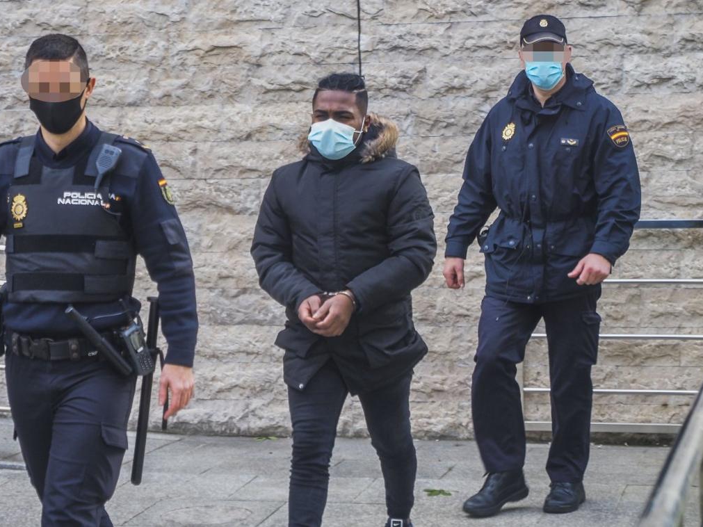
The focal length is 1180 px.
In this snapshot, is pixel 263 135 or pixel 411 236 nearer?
pixel 411 236

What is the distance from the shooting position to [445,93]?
657 cm

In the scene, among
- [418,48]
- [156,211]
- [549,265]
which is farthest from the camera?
[418,48]

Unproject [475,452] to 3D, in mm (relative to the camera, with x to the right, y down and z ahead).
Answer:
(662, 1010, 6342)

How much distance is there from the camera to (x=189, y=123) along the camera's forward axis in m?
6.85

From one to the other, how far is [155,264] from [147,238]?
0.09 meters

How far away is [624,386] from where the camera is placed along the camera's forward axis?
643 centimetres

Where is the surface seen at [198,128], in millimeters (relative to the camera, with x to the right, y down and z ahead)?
(-886, -784, 6840)

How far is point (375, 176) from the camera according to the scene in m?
4.21

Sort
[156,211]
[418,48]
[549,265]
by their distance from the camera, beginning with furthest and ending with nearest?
[418,48]
[549,265]
[156,211]

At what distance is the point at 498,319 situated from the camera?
16.2 ft

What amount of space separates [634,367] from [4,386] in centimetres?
365

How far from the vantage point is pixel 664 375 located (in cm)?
638

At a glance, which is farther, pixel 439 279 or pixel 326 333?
pixel 439 279

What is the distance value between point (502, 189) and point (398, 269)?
99 centimetres

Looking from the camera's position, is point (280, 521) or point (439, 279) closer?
point (280, 521)

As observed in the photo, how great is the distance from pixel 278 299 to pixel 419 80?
280 cm

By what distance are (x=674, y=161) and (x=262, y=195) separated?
2.29 metres

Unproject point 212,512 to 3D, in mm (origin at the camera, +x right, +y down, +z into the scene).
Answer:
(-600, 1076, 5095)

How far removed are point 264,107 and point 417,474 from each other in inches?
90.7

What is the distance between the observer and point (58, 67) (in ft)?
11.8

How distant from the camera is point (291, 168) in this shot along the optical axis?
432 cm

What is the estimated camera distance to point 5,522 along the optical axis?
497 centimetres
